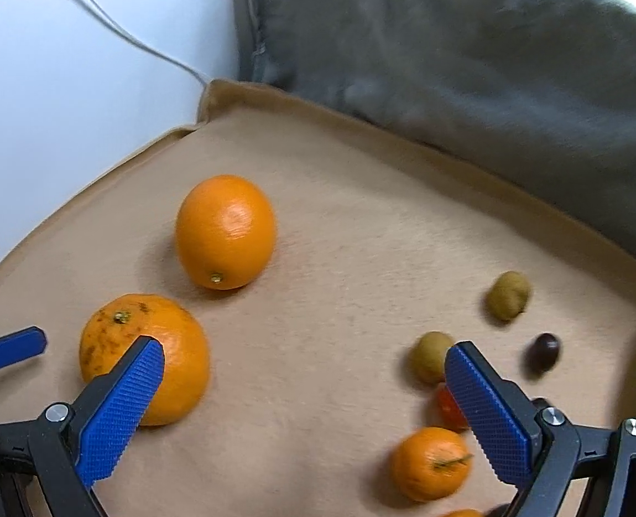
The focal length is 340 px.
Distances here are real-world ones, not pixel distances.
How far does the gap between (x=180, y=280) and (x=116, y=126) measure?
0.579 ft

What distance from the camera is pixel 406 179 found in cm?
26.5

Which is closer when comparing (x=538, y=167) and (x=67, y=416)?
(x=67, y=416)

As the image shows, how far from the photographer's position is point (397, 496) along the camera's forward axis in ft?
0.469

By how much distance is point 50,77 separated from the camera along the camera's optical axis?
0.189 meters

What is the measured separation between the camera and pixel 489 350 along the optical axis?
0.183 meters

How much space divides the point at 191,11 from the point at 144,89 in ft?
0.309

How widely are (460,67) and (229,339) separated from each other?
238 mm

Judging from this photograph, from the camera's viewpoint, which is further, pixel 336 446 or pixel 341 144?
pixel 341 144

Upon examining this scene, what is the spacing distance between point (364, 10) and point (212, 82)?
0.611ft

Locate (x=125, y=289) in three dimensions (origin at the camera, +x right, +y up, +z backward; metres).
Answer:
(-0.144, -0.024, -0.227)

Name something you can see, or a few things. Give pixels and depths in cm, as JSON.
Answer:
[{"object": "dark fruit", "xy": [543, 353], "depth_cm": 16.1}, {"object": "mandarin", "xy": [431, 464], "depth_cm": 12.8}, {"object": "grey blanket", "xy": [492, 40], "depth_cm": 16.7}]

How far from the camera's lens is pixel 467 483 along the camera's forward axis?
5.54 inches

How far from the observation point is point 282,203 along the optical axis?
26.5 centimetres

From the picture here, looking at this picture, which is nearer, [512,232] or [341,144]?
[512,232]

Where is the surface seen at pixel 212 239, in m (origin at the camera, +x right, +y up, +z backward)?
(-0.061, 0.011, -0.190)

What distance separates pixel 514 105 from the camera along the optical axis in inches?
7.21

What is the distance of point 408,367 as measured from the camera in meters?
0.185
